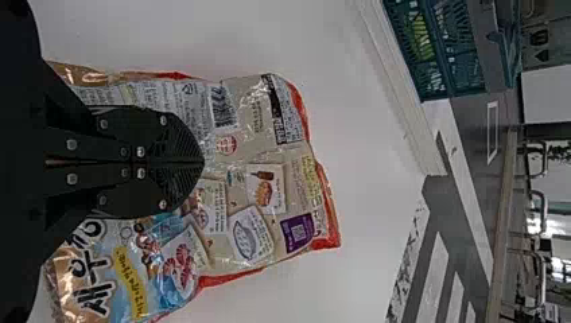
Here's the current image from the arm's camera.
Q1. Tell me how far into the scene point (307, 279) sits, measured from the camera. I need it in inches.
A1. Point (307, 279) sits about 13.6 in away.

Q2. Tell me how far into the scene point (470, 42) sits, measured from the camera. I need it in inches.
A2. Point (470, 42) sits about 18.6 in away.

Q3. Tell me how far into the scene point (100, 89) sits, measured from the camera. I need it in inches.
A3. Point (100, 89) sits about 7.3 in away.

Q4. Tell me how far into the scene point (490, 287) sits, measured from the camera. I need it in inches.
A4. Point (490, 287) sits about 207.3 in away.

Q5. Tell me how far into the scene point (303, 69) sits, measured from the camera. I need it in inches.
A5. Point (303, 69) sits about 13.6 in away.

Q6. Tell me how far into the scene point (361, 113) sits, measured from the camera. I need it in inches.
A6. Point (361, 113) sits about 17.4 in away.

